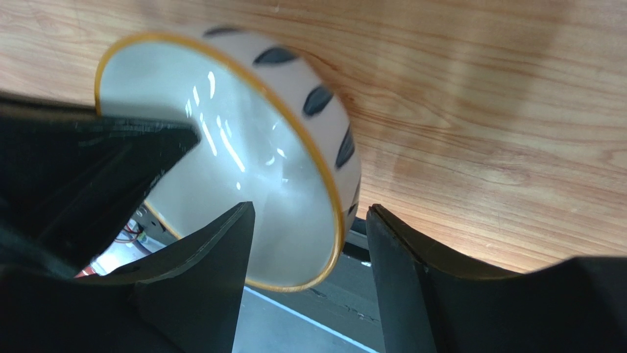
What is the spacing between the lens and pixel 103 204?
0.135 metres

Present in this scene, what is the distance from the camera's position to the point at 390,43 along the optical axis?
0.375 feet

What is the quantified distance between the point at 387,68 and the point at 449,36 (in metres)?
0.024

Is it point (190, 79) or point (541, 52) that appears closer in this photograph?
point (541, 52)

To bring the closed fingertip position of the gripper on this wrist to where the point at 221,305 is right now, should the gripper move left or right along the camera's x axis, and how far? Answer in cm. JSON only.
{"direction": "left", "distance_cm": 2.7}

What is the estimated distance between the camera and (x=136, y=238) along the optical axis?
385 mm

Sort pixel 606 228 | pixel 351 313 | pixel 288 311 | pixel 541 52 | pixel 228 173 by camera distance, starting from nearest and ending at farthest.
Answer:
pixel 541 52 → pixel 606 228 → pixel 228 173 → pixel 351 313 → pixel 288 311

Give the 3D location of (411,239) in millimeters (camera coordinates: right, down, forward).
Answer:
(32, 20, 98)

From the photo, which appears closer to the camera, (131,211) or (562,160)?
(562,160)

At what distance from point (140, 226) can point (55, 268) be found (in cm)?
26.2

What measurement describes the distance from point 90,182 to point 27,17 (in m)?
0.176

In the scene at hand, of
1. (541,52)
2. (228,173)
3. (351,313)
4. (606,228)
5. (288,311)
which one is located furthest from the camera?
(288,311)

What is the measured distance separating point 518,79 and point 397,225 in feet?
0.205

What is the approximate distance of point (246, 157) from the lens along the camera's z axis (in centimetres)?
16.6

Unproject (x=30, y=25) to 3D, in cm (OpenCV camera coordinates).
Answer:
(-19.4, -10.4, 21.8)

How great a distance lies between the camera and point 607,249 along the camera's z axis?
124 mm

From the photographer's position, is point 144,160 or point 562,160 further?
point 144,160

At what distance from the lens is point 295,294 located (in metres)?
0.275

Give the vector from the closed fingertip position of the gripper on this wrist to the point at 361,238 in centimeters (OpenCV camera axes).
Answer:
(3.4, 2.3, 5.2)

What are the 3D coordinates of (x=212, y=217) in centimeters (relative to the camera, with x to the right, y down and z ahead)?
(-5.5, 2.4, 17.7)

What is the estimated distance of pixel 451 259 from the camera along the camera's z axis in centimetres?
8.2

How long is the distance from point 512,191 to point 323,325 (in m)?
0.221

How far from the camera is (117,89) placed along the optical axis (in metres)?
0.130

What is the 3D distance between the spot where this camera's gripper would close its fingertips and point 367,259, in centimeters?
7.7

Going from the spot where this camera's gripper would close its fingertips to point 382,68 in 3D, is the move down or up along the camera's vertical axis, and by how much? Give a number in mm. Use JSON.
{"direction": "up", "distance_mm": 58}

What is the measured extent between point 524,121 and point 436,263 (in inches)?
2.66

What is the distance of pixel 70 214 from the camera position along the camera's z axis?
12.3 cm
